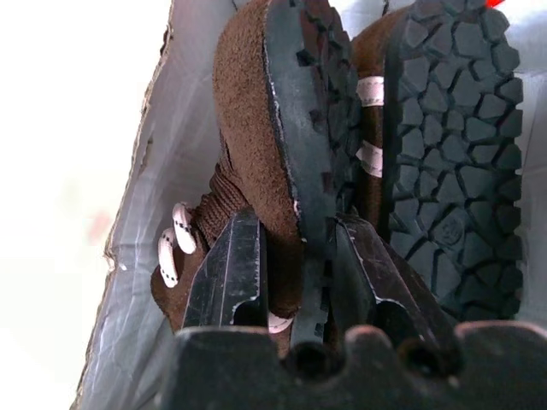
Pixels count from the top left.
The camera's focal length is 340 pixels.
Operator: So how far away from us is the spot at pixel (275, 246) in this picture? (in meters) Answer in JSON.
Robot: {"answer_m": 0.090}
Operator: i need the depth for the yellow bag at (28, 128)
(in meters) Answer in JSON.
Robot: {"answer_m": null}
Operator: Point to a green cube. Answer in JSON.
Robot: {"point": null}
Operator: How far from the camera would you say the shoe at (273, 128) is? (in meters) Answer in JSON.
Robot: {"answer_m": 0.081}
